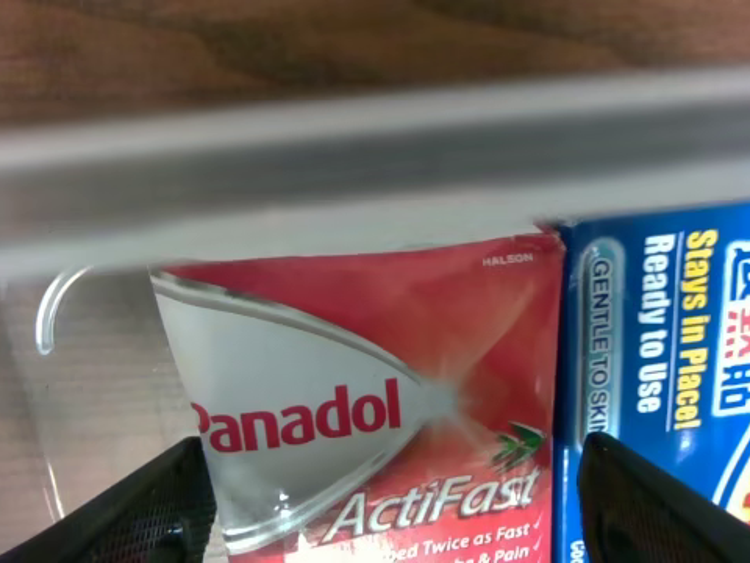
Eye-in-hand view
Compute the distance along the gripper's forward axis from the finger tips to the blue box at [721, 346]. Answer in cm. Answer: 1.4 cm.
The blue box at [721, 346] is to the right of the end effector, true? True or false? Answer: True.
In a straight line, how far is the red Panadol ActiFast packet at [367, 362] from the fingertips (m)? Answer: 0.028 m.
